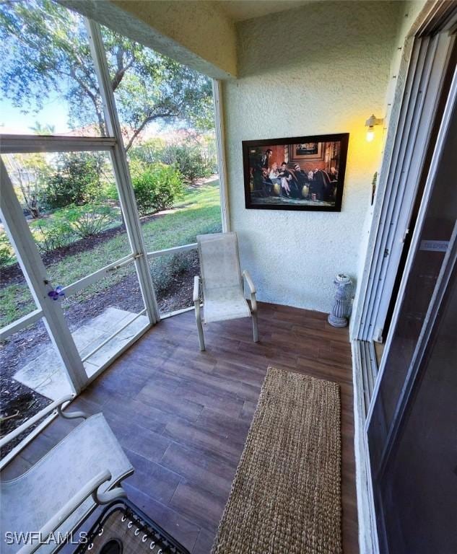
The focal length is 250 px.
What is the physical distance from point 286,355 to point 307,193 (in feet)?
5.09

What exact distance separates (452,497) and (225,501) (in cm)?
115

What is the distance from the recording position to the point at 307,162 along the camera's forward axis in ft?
7.59

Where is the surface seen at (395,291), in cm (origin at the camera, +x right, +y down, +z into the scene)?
(133, 12, 199)

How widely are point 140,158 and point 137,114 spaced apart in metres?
0.34

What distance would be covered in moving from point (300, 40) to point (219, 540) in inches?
132

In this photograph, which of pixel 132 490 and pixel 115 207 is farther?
pixel 115 207

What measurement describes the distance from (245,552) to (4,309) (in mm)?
1806

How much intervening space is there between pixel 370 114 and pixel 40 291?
9.20 ft

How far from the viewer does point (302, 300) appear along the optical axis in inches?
115

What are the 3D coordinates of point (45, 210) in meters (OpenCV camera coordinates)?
(-1.21, -0.44, 1.65)

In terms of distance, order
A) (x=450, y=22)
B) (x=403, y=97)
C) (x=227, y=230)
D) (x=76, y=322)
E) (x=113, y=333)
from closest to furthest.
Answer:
1. (x=450, y=22)
2. (x=403, y=97)
3. (x=76, y=322)
4. (x=113, y=333)
5. (x=227, y=230)

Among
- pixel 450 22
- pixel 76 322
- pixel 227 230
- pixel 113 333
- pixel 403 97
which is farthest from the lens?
pixel 227 230

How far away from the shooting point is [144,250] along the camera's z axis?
2.45m

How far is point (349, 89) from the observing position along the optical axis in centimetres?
201

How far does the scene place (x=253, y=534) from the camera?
122 cm

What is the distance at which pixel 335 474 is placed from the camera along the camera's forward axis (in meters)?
1.42

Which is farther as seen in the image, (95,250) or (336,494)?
(95,250)

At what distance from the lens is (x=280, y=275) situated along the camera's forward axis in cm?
291

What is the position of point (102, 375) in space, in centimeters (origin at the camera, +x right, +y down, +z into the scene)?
(-110, 86, 218)

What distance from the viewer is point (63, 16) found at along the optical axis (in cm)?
154

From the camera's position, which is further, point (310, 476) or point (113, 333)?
point (113, 333)

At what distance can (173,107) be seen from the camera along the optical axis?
7.57 feet
